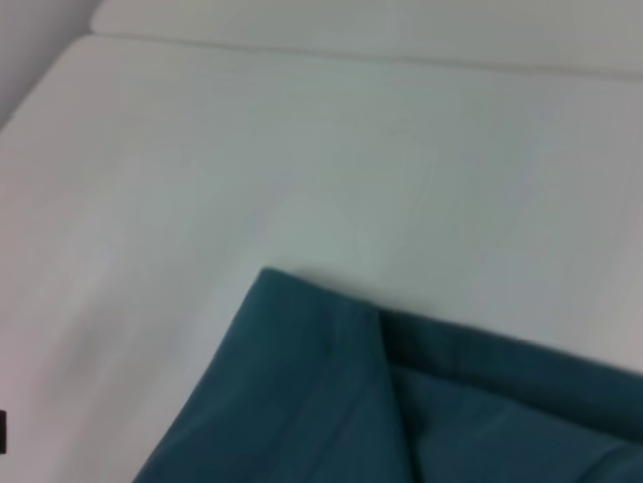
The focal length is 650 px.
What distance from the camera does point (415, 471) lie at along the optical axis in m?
0.287

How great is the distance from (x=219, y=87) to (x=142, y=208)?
4.36 inches

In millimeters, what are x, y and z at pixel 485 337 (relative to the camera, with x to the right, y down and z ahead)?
(76, 45, 301)

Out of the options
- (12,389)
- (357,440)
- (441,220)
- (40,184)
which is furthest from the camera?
(40,184)

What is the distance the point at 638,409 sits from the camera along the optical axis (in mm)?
258

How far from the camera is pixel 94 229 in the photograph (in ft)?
1.593

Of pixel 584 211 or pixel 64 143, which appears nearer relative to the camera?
pixel 584 211

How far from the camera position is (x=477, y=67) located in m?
0.389

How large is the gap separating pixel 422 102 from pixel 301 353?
168mm

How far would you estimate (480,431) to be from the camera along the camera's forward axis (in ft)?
0.927

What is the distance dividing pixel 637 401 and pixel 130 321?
11.57 inches

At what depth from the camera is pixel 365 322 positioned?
0.333 m

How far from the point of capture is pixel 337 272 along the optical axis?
359 millimetres

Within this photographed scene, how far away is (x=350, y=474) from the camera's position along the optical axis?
30.0cm

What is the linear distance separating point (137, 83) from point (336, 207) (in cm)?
26.6

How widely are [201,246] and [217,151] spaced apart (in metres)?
0.080

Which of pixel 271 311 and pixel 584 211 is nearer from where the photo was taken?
pixel 584 211

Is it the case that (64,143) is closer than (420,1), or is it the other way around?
(420,1)

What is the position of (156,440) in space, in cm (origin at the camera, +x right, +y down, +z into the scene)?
(-9.0, 10.9, 36.3)

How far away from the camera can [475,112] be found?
0.372 m

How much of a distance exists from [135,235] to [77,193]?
0.301ft

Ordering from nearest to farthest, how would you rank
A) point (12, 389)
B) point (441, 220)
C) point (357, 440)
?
point (357, 440) → point (441, 220) → point (12, 389)

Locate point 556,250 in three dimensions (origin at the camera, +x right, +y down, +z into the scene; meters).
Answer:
(0.111, 0.004, 0.308)
